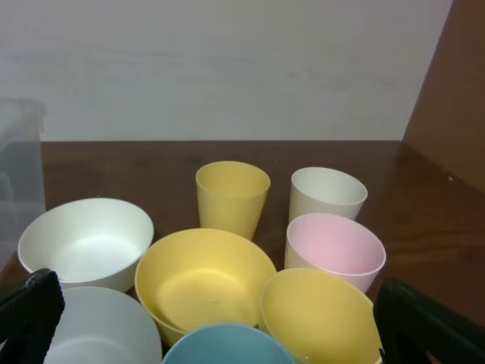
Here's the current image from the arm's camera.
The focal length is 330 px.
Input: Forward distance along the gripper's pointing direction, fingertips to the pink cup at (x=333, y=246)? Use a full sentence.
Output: Moving straight along its axis, the tool tip reaches the level of the pink cup at (x=333, y=246) after 7.2 in.
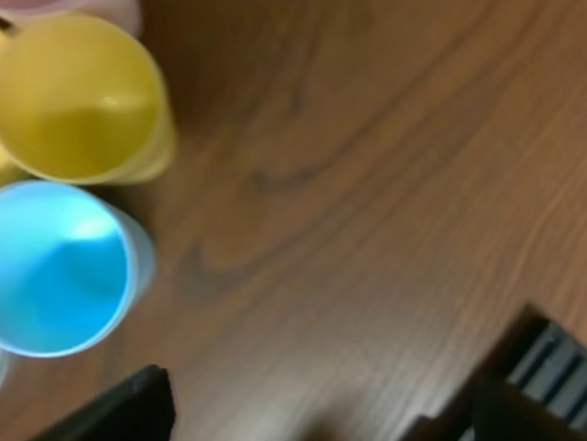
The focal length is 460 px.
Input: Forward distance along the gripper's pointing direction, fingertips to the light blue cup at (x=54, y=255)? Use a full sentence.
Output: Moving straight along its axis, the tool tip reaches the level of the light blue cup at (x=54, y=255) after 6.7 in.
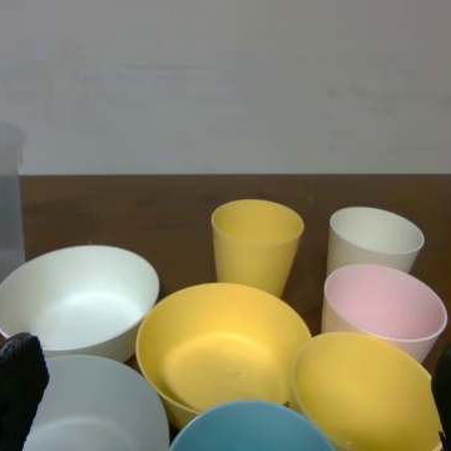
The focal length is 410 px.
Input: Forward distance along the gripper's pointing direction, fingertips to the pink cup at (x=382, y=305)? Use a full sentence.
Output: Moving straight along its axis, the tool tip reaches the level of the pink cup at (x=382, y=305) after 7.2 in.
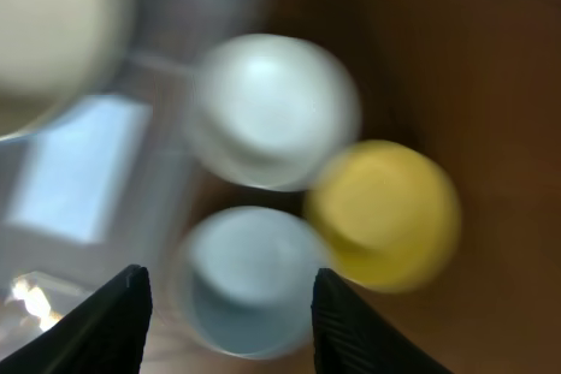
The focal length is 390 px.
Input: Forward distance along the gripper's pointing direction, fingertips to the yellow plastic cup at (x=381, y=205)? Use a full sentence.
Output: Moving straight along its axis, the tool tip reaches the level of the yellow plastic cup at (x=381, y=205) after 9.6 in.
